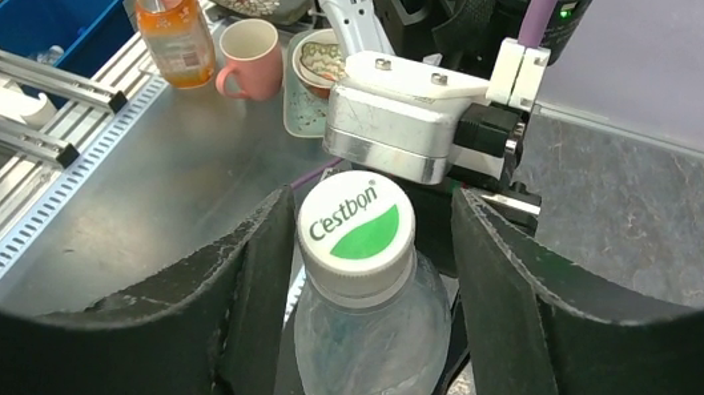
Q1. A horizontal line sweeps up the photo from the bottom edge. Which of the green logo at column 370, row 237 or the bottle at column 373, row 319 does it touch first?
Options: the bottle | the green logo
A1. the bottle

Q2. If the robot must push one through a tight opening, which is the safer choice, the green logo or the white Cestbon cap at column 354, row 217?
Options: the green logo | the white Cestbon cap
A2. the green logo

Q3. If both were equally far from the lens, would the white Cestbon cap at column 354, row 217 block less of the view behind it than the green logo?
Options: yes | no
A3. no

